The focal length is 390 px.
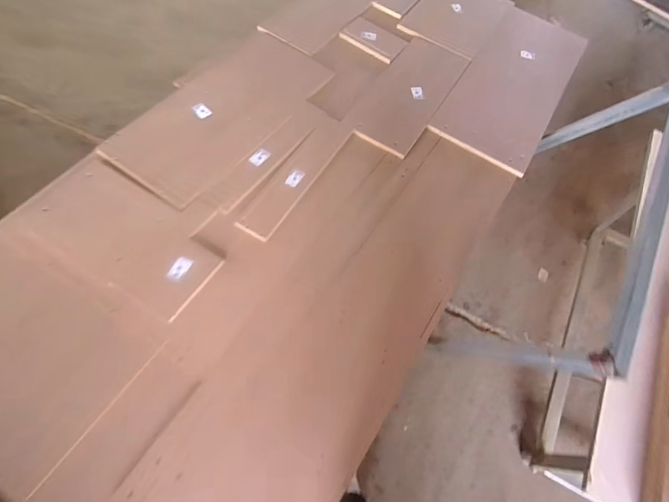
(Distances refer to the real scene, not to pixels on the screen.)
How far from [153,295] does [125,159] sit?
17.94 inches

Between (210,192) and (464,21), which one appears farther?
(464,21)

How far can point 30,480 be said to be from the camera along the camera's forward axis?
925mm

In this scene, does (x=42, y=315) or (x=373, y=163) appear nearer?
(x=42, y=315)

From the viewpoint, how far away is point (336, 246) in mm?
1168

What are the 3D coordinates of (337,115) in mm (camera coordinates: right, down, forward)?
(16, -475, 1340)

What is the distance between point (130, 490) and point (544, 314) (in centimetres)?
154.0

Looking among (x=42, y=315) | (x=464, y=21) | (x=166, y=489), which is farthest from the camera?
(x=464, y=21)

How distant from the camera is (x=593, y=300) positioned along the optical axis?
140.5 cm

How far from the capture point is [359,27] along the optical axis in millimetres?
1572

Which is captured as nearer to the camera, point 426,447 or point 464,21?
point 426,447

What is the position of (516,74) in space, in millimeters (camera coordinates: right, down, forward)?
(723, -701, 1435)

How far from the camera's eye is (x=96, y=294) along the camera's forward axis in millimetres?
1091

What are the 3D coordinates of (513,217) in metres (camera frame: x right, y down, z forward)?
(0.955, -0.181, 1.970)

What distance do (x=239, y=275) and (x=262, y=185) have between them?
0.986 feet

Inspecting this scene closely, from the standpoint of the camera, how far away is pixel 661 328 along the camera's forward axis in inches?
35.20

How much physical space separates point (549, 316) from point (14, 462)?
69.85 inches

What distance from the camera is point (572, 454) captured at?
3.999 feet

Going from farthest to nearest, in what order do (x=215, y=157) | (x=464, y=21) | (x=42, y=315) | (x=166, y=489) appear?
(x=464, y=21) → (x=215, y=157) → (x=42, y=315) → (x=166, y=489)

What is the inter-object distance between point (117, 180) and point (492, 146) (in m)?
1.208

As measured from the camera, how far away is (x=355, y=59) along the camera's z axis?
1.487m

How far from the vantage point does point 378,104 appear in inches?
54.23

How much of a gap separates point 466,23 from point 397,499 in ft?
6.143
